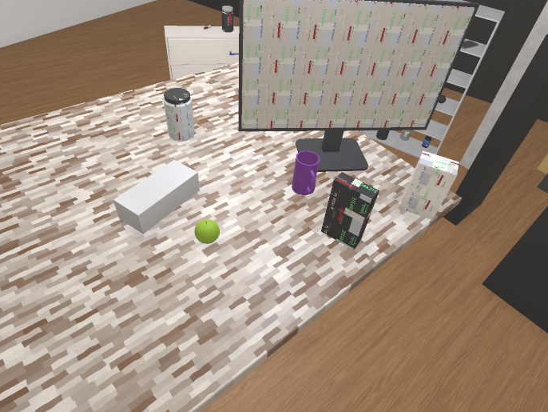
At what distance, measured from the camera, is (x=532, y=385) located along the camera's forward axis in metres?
1.695

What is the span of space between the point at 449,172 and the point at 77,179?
101.3cm

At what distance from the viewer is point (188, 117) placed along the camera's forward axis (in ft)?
3.906

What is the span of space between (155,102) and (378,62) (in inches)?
31.71

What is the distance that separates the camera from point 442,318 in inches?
75.30

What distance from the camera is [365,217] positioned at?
882 millimetres

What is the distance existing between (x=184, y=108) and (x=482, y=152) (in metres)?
1.701

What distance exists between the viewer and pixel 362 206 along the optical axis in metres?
0.869

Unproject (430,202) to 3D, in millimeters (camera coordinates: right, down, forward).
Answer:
(438, -11, 1037)

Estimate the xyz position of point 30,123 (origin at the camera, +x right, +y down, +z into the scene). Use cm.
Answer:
(-77.9, -26.3, 124.7)

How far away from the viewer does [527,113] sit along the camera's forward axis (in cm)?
182.6

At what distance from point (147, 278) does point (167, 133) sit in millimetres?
575

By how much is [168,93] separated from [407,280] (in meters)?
1.596

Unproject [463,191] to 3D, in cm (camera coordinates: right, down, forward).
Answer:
(116.2, -8.8, 225.7)

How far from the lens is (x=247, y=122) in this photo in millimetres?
1117

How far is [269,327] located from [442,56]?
87.2 centimetres

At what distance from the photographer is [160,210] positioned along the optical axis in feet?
3.196

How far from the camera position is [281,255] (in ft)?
3.091
